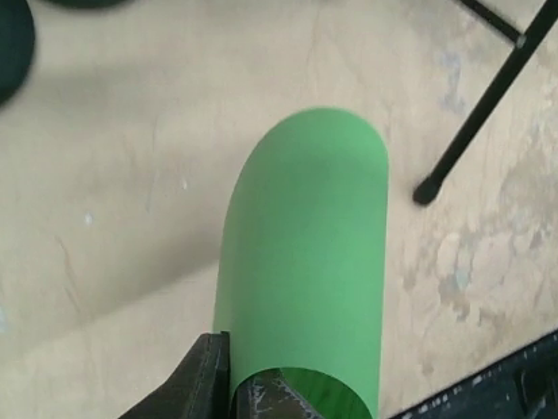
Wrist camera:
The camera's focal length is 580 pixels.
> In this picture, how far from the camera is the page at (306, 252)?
Approximately 14 cm.
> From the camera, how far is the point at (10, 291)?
Approximately 35 cm.
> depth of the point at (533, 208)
Approximately 59 cm.
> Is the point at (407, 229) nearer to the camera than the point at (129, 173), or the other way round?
The point at (129, 173).
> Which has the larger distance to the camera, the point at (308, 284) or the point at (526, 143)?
The point at (526, 143).
